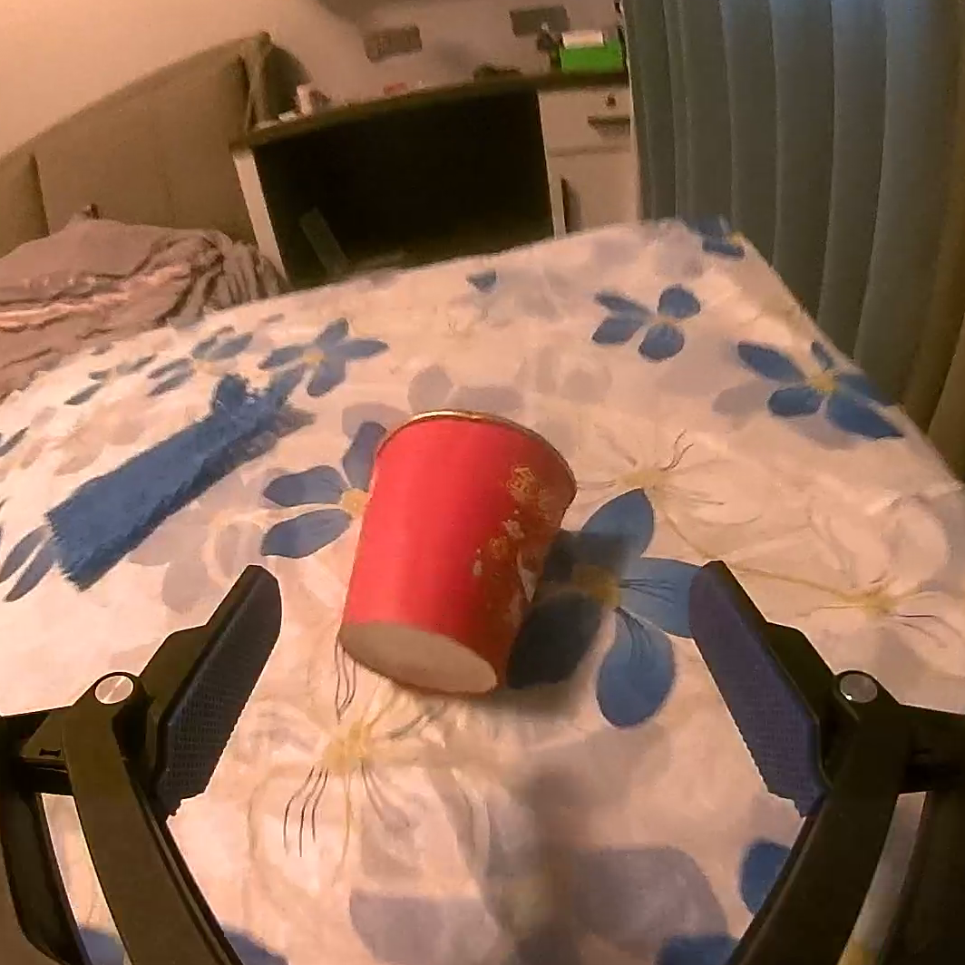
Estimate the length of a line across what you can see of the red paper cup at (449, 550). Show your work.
Physical size ≈ 6.3 cm
Endpoints: (361, 517), (538, 584)
Apparent size = √((538 - 361)² + (584 - 517)²) = 189 px
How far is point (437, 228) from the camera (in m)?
1.464
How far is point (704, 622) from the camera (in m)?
0.102
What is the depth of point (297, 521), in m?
0.257
